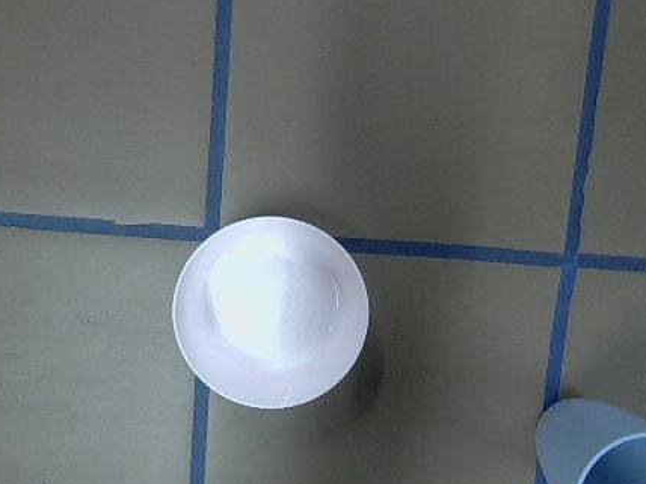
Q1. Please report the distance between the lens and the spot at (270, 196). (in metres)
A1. 0.465 m

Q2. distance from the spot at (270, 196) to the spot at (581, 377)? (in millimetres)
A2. 247 mm

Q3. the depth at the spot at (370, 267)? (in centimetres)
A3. 47.0 cm

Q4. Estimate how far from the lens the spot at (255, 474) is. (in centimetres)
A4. 48.2 cm

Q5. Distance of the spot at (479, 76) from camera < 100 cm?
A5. yes

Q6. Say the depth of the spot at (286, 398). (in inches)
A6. 17.2 in

